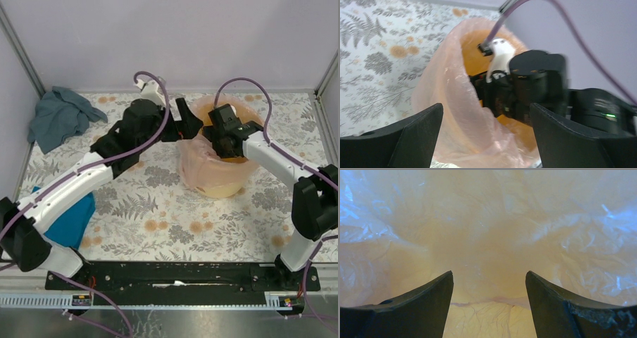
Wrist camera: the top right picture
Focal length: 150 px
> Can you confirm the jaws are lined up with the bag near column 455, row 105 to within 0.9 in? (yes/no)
no
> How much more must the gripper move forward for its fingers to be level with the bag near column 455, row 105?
2.2 cm in the pointing direction.
